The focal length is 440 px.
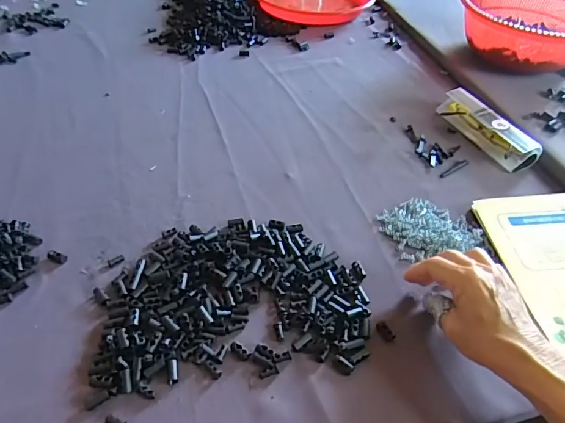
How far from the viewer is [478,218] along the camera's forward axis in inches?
19.78

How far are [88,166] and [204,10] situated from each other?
1.387 feet

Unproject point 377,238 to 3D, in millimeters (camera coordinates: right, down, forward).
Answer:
(104, 30, 487)

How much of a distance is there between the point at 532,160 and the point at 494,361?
0.339 meters

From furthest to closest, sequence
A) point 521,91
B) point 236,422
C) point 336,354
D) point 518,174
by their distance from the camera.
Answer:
point 521,91 > point 518,174 > point 336,354 > point 236,422

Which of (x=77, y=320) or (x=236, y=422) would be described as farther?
(x=77, y=320)

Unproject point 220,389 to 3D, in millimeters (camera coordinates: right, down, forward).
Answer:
(-51, 146, 365)

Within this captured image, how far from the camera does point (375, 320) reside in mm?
410

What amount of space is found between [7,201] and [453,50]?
728 mm

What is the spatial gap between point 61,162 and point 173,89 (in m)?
0.214

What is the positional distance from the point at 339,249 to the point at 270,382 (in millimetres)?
161

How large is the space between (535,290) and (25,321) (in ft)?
1.581

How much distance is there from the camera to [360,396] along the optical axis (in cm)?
36.7

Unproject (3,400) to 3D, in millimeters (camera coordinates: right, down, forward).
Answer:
(-223, 151, 356)

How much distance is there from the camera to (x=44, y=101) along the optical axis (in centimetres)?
67.0

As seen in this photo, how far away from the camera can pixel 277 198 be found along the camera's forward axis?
0.526 m

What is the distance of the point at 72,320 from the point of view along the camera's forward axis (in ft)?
1.337

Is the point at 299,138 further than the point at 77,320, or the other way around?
the point at 299,138

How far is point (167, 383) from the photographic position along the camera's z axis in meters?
0.366

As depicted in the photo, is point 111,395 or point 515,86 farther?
point 515,86

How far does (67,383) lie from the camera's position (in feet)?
1.204

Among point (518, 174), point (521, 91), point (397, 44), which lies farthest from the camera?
point (397, 44)

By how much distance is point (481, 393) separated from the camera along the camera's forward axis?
1.214ft
